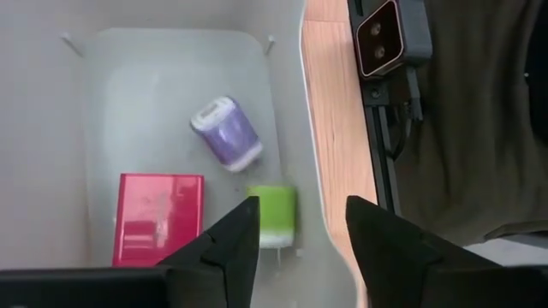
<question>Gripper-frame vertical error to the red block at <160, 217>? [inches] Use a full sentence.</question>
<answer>In the gripper frame, the vertical correction needed to align with the red block at <160, 217> is 1.1 in down.</answer>
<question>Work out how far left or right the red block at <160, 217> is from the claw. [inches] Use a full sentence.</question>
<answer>The sideways correction needed to align the end effector with the red block at <160, 217> is 2.9 in left.</answer>
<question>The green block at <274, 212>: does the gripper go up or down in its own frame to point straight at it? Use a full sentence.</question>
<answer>In the tool frame, pointing straight at the green block at <274, 212> requires the gripper to move down.</answer>
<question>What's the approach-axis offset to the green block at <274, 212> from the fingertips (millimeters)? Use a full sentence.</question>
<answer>Depth-wise, along the approach, the green block at <274, 212> lies in front of the fingers by 49 mm.</answer>
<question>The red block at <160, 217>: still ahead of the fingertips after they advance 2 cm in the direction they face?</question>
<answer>yes</answer>
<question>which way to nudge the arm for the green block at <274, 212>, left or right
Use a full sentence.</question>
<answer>Measured against the claw, the green block at <274, 212> lies left.</answer>
